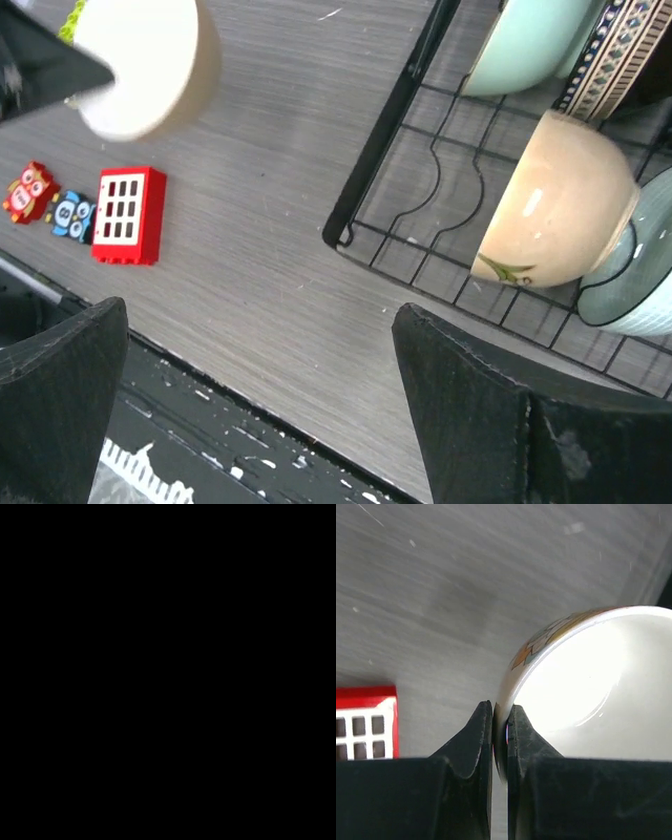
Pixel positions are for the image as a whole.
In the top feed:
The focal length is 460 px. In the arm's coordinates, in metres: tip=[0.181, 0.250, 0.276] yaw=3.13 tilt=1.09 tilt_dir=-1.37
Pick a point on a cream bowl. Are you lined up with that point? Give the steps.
Cream bowl: pixel (144, 63)
Where the gripper would land if lowered straight down: (375, 327)
Error right in the image ≈ -0.127 m
Error up in the image ≈ 0.179 m
Image right, in the arm's axes = (cos(yaw), sin(yaw)) = (cos(3.13), sin(3.13)) = (-1.000, 0.012)
Image up, in the arm's axes = (-sin(yaw), cos(yaw)) = (-0.012, -1.000)
Move = error right × image right + error up × image up = -0.127 × (-1.000, 0.012) + 0.179 × (-0.012, -1.000) = (0.125, -0.181) m
Goal = tip + move = (0.181, 0.250) + (0.125, -0.181) = (0.306, 0.069) m
Length of the move = √(0.125² + (-0.181)²) = 0.220 m
Lined up (within 0.02 m)? 0.220 ≥ 0.02, so no
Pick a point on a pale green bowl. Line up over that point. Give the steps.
Pale green bowl: pixel (527, 42)
Where the gripper would land if lowered straight down: (375, 327)
Error right in the image ≈ 0.116 m
Error up in the image ≈ 0.173 m
Image right, in the arm's axes = (cos(yaw), sin(yaw)) = (cos(3.13), sin(3.13)) = (-1.000, 0.012)
Image up, in the arm's axes = (-sin(yaw), cos(yaw)) = (-0.012, -1.000)
Move = error right × image right + error up × image up = 0.116 × (-1.000, 0.012) + 0.173 × (-0.012, -1.000) = (-0.118, -0.172) m
Goal = tip + move = (0.181, 0.250) + (-0.118, -0.172) = (0.063, 0.078) m
Length of the move = √((-0.118)² + (-0.172)²) = 0.209 m
Lined up before moving (within 0.02 m)? 0.209 ≥ 0.02, so no
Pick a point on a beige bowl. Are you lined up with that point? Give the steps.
Beige bowl: pixel (558, 205)
Where the gripper would land if lowered straight down: (375, 327)
Error right in the image ≈ 0.119 m
Error up in the image ≈ 0.062 m
Image right, in the arm's axes = (cos(yaw), sin(yaw)) = (cos(3.13), sin(3.13)) = (-1.000, 0.012)
Image up, in the arm's axes = (-sin(yaw), cos(yaw)) = (-0.012, -1.000)
Move = error right × image right + error up × image up = 0.119 × (-1.000, 0.012) + 0.062 × (-0.012, -1.000) = (-0.120, -0.061) m
Goal = tip + move = (0.181, 0.250) + (-0.120, -0.061) = (0.061, 0.189) m
Length of the move = √((-0.120)² + (-0.061)²) = 0.135 m
Lined up (within 0.02 m)? 0.135 ≥ 0.02, so no
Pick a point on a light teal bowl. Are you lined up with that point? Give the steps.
Light teal bowl: pixel (660, 253)
Where the gripper would land if lowered straight down: (375, 327)
Error right in the image ≈ 0.177 m
Error up in the image ≈ 0.040 m
Image right, in the arm's axes = (cos(yaw), sin(yaw)) = (cos(3.13), sin(3.13)) = (-1.000, 0.012)
Image up, in the arm's axes = (-sin(yaw), cos(yaw)) = (-0.012, -1.000)
Move = error right × image right + error up × image up = 0.177 × (-1.000, 0.012) + 0.040 × (-0.012, -1.000) = (-0.177, -0.038) m
Goal = tip + move = (0.181, 0.250) + (-0.177, -0.038) = (0.004, 0.212) m
Length of the move = √((-0.177)² + (-0.038)²) = 0.181 m
Lined up (within 0.02 m)? 0.181 ≥ 0.02, so no
